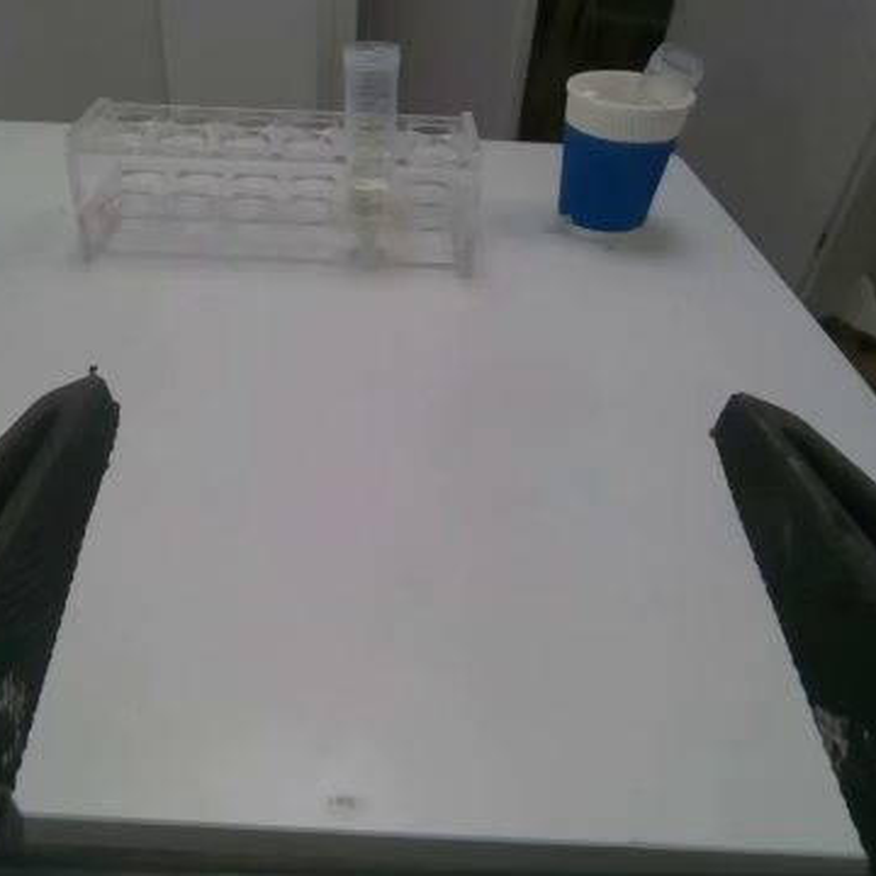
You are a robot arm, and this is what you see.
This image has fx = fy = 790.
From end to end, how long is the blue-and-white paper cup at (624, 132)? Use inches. 4.1 inches
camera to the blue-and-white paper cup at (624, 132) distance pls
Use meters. 0.472 meters
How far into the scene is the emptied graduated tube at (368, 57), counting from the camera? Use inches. 16.7 inches
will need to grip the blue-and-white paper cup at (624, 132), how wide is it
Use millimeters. 66 millimeters
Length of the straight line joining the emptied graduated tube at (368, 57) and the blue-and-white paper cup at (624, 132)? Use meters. 0.163 meters
